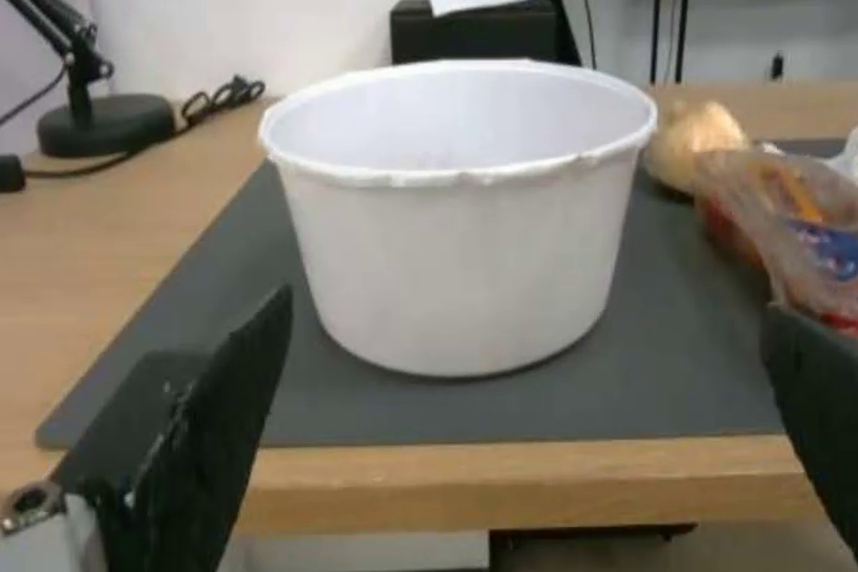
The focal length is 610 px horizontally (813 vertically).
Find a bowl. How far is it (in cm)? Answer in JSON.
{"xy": [458, 209], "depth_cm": 28.5}
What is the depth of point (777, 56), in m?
3.02
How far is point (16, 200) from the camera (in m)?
0.57
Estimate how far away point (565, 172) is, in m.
0.28
